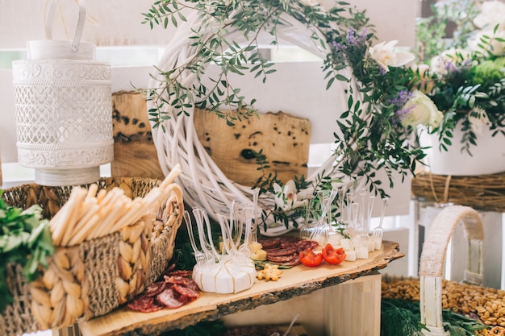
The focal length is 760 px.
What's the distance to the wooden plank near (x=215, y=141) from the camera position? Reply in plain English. 1.42 m.
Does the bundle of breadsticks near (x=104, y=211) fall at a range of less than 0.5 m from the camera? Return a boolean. false
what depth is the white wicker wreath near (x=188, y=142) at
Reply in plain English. 1.30 m, roughly.
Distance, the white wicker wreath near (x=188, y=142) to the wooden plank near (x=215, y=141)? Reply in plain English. ~0.12 m
